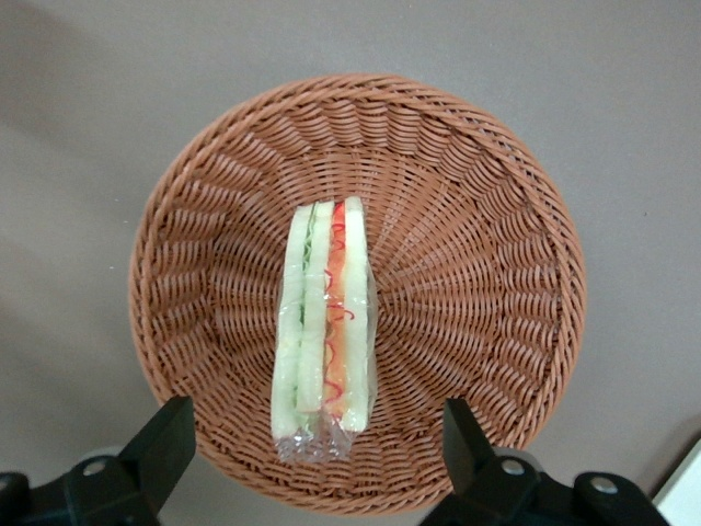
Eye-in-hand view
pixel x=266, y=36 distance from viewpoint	0.30 meters.
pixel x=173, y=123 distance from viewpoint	0.31 meters.
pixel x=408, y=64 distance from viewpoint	0.30 meters.
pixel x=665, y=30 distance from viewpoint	0.29 meters.
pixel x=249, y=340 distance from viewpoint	0.32 meters.
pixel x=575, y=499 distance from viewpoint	0.10 meters.
